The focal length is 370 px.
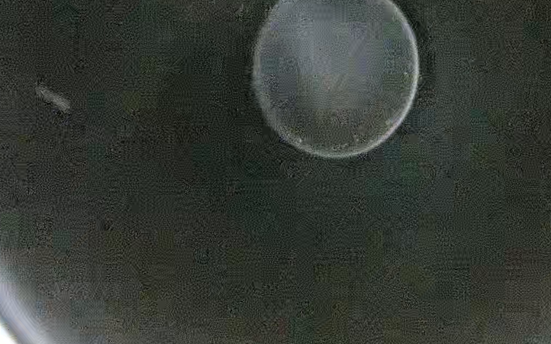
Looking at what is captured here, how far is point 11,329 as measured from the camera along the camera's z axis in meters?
0.051

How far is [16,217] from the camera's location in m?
0.056

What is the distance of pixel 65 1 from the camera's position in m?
0.063

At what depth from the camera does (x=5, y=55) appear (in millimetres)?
57
